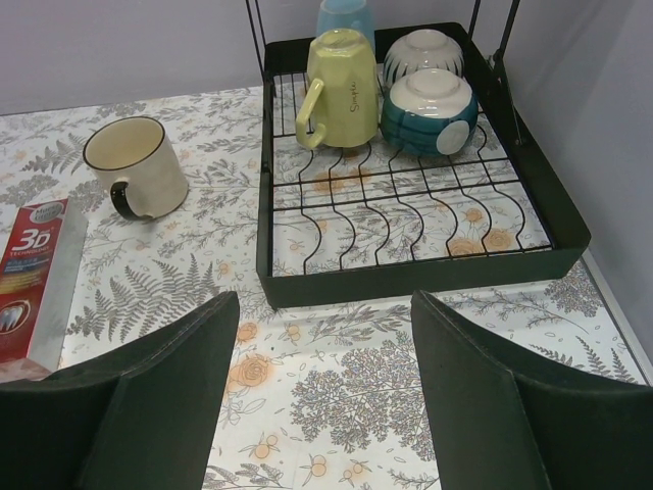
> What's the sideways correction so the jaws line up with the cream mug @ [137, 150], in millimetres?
221 mm to the left
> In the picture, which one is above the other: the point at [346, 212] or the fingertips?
The point at [346, 212]
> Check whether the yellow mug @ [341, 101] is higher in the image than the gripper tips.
Yes
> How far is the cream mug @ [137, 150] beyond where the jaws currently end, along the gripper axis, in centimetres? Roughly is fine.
30 cm
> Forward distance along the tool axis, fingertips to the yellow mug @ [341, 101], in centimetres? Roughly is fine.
33 cm
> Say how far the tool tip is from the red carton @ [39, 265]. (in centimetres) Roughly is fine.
38 cm
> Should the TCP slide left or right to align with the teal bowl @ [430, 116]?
Right
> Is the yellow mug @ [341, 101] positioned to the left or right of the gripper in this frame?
Right
